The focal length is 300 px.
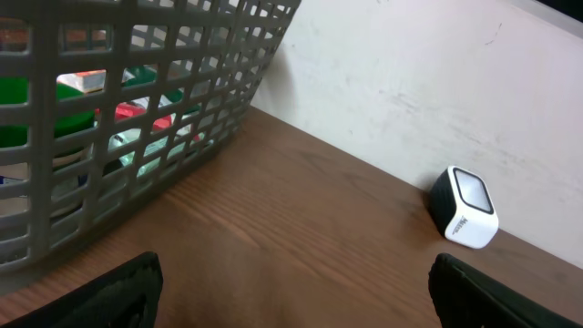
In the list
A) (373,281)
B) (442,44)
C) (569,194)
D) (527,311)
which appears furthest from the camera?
(569,194)

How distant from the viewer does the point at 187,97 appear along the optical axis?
0.808 feet

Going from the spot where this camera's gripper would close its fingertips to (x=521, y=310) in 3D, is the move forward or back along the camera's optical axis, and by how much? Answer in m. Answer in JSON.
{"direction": "back", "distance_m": 0.035}

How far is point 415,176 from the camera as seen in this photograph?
24.23 inches

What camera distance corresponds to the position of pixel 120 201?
0.814ft

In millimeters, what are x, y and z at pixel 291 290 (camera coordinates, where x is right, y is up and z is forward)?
(-2, -125, 294)

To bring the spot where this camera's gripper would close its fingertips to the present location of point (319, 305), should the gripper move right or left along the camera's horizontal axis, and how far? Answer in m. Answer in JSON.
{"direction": "right", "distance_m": 0.026}

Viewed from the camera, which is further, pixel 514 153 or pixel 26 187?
pixel 514 153

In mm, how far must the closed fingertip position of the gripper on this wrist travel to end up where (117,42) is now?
130

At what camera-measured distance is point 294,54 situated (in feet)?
1.837

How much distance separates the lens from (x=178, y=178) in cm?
35.0

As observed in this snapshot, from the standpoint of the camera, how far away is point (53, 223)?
189mm

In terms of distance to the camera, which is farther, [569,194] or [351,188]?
[569,194]

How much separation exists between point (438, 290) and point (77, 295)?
0.096 meters

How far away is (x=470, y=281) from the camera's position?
2.94 inches

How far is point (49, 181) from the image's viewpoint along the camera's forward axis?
0.501 ft

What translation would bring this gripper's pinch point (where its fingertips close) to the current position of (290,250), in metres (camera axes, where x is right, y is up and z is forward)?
(-0.004, -0.064, 0.241)

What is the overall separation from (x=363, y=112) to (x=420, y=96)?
10.8cm

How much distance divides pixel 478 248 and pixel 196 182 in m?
0.482

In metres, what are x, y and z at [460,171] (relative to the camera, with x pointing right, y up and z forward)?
(0.301, -0.013, 0.532)

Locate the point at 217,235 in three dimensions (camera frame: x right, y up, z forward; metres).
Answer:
(-0.081, -0.075, 0.312)

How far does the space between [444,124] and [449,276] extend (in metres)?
0.543

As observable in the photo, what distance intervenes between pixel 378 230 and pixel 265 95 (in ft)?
1.139

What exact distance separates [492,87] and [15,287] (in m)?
0.663

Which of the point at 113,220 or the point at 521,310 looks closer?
the point at 521,310

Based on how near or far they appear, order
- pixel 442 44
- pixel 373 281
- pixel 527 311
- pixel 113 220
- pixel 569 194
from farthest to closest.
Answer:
pixel 569 194, pixel 442 44, pixel 373 281, pixel 113 220, pixel 527 311

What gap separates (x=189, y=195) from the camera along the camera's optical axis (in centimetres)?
34.3
